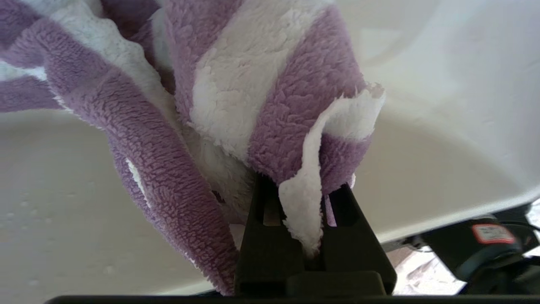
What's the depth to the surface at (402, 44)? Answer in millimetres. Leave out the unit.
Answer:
202
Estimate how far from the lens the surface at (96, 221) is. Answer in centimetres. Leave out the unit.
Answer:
16.8
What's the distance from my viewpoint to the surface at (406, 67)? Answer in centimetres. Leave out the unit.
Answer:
21.1
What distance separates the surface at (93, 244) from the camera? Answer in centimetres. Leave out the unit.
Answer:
16.3
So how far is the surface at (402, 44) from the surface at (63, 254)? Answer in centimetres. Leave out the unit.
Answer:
26.6
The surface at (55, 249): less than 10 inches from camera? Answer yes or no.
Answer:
Yes
